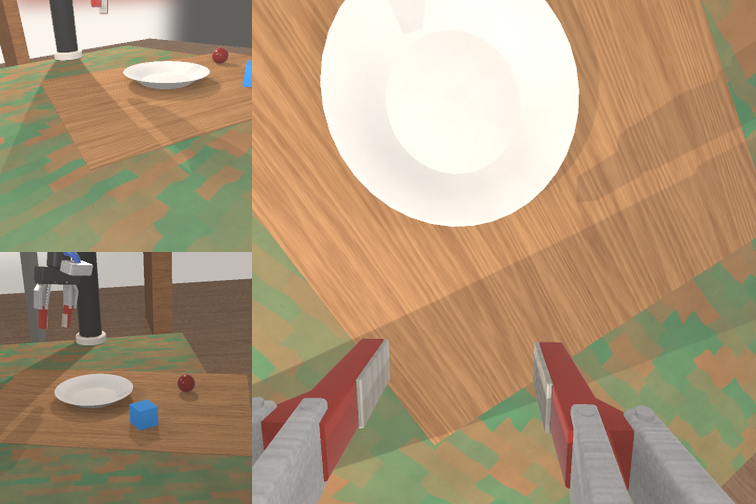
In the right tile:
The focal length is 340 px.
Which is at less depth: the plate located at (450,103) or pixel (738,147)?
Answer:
The plate located at (450,103), I think.
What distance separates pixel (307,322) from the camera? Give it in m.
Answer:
Pixel (307,322) sits about 0.250 metres away.
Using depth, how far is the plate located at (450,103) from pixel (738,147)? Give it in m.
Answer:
About 0.255 metres.
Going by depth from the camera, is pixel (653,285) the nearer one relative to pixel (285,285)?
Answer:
Nope.
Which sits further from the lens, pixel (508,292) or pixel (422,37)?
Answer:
Pixel (508,292), it's more distant.
